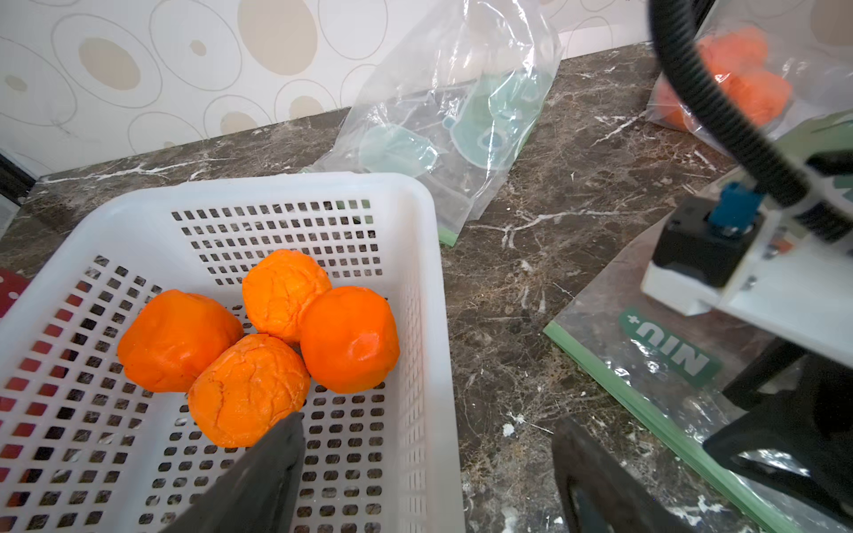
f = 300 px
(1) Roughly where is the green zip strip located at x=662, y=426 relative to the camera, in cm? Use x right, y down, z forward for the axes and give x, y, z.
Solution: (18.1, 11.4, 22.5)
